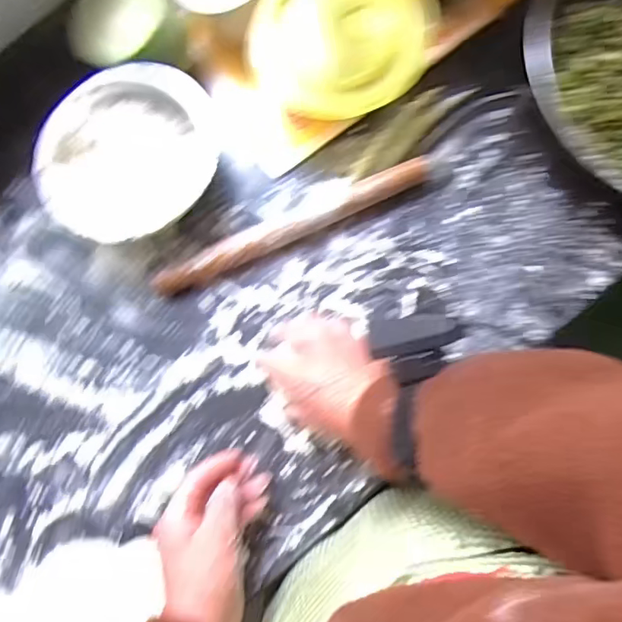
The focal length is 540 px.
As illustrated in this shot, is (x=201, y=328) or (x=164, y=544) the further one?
(x=201, y=328)

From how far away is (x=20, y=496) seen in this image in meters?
0.51

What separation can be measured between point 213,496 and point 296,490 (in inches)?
3.75

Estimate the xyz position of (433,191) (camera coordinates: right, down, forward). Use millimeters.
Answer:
(120, -116, 528)

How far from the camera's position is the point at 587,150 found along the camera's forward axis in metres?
0.45

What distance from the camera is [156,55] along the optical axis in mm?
489

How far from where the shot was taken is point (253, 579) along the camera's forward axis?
1.619 ft

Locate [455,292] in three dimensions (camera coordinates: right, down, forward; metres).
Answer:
(0.137, -0.018, 0.513)

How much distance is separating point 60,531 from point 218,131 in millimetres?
417

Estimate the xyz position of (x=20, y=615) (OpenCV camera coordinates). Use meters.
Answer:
(-0.269, 0.282, 0.501)

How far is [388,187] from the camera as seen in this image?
1.675ft

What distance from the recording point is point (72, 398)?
1.700 feet

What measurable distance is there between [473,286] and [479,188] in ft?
0.32

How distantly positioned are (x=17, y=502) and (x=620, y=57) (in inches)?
27.34

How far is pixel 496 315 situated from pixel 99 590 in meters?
0.45

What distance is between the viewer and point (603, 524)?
9.57 inches

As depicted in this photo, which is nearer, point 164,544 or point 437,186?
point 164,544

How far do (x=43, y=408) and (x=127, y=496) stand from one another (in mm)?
117

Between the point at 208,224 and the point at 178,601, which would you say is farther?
the point at 208,224

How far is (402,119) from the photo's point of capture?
539mm

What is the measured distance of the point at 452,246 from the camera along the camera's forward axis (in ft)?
1.70
